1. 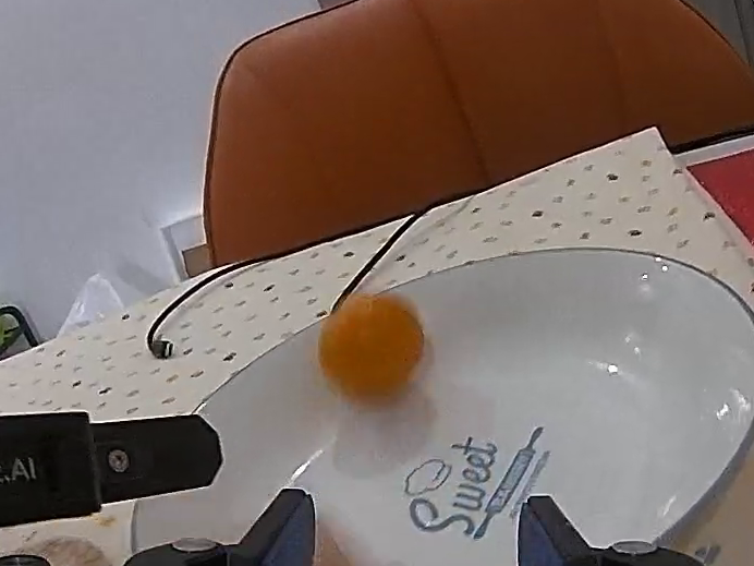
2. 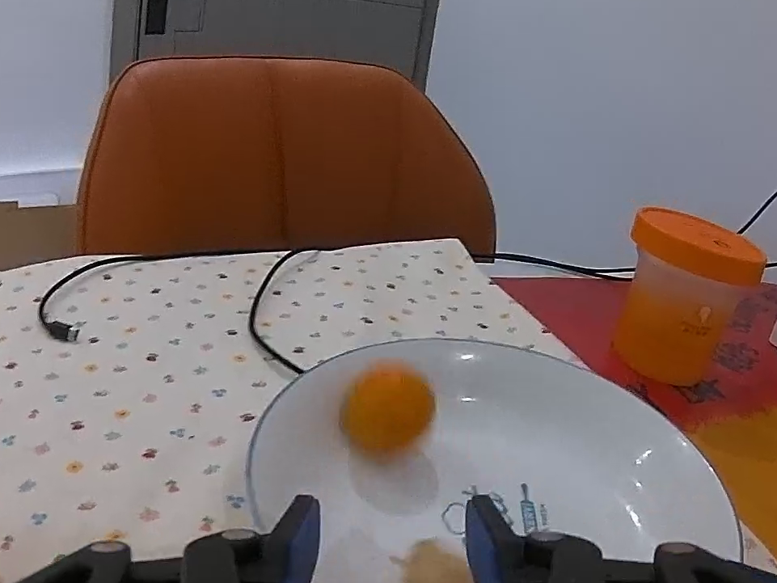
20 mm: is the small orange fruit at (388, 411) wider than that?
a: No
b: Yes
b: Yes
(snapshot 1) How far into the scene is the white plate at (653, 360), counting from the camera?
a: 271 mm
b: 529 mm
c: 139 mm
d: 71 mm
a: 271 mm
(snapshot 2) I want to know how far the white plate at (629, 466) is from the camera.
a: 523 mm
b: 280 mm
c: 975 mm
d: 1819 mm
b: 280 mm
